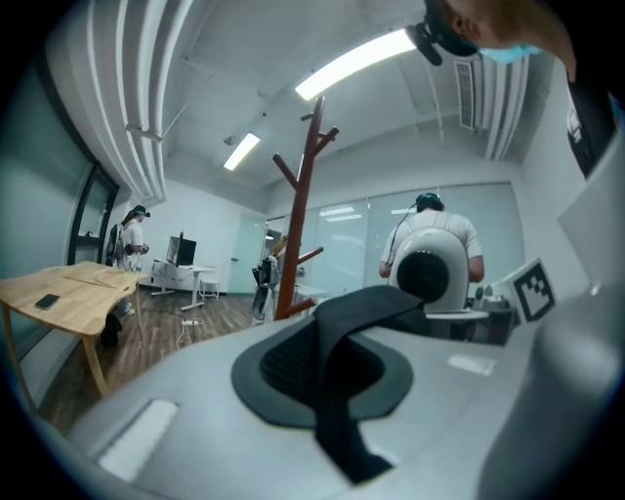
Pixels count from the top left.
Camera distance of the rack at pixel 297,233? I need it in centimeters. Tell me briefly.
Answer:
The rack at pixel 297,233 sits 34.1 centimeters from the camera.
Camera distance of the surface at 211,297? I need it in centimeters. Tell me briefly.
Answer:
Seen from the camera, the surface at 211,297 lies at a depth of 336.3 centimeters.
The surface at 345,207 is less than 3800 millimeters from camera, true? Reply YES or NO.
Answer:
YES.
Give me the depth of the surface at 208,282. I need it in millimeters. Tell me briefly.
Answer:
The depth of the surface at 208,282 is 3154 millimeters.
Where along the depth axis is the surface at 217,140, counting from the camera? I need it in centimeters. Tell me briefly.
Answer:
The surface at 217,140 has a depth from the camera of 253.4 centimeters.
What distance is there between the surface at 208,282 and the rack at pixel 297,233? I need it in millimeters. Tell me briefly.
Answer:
The distance separating the surface at 208,282 and the rack at pixel 297,233 is roughly 3930 millimeters.
